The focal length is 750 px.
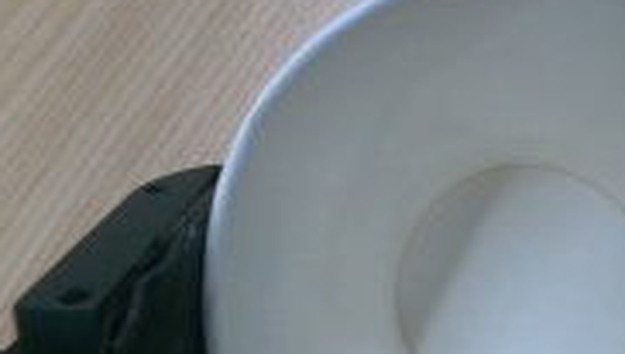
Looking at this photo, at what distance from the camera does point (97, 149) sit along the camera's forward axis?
0.604 ft

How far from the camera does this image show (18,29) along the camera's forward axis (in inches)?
7.66

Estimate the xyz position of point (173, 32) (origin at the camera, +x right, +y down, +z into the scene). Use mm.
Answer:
(-31, -33, 184)

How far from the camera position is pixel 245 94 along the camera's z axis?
0.177 m

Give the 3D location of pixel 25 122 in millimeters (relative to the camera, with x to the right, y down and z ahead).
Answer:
(-66, -12, 190)

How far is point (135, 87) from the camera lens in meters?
0.184

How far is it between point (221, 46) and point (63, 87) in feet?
0.128

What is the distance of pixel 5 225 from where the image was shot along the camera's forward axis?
0.187 m

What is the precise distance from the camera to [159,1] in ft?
0.611

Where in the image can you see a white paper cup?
(523, 286)

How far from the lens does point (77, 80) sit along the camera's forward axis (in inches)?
7.41

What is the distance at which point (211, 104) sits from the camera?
0.179 metres
